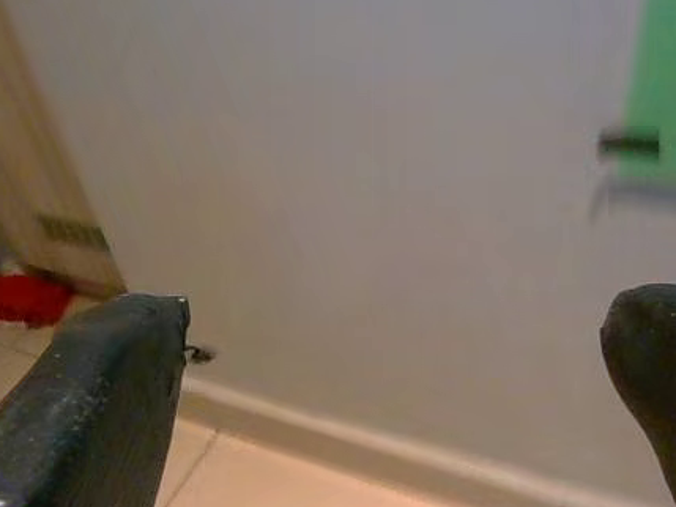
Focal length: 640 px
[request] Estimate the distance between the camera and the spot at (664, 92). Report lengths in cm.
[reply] Around 46 cm.
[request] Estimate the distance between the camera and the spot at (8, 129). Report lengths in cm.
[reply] Around 103 cm.
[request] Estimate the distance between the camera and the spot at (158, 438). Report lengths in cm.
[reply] Around 8 cm.
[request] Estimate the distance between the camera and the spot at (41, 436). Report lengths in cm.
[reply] Around 6 cm.
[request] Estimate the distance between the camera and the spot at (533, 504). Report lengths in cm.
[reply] Around 81 cm.
